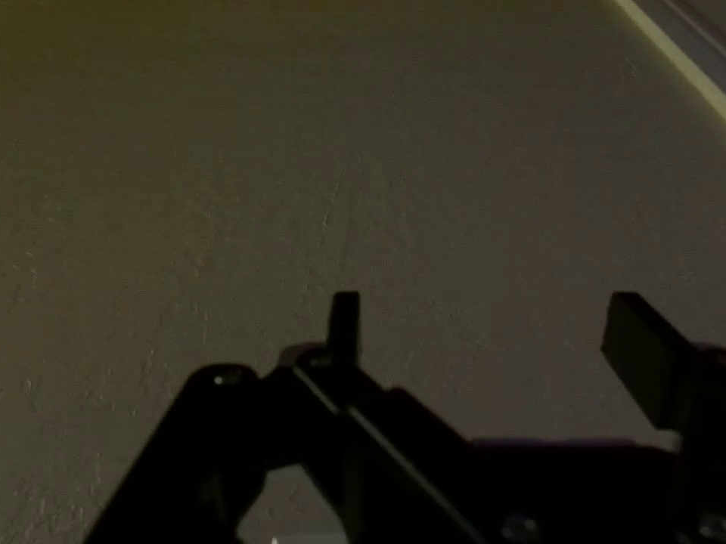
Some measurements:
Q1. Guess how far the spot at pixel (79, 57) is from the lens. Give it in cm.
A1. About 67 centimetres from the camera.

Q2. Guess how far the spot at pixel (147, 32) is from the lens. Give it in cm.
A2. About 72 centimetres from the camera.

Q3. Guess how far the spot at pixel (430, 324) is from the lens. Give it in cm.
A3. About 32 centimetres from the camera.

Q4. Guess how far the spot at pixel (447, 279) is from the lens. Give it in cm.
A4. About 35 centimetres from the camera.

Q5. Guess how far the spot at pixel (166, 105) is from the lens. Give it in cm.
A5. About 56 centimetres from the camera.

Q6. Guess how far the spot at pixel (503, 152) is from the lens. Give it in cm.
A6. About 45 centimetres from the camera.

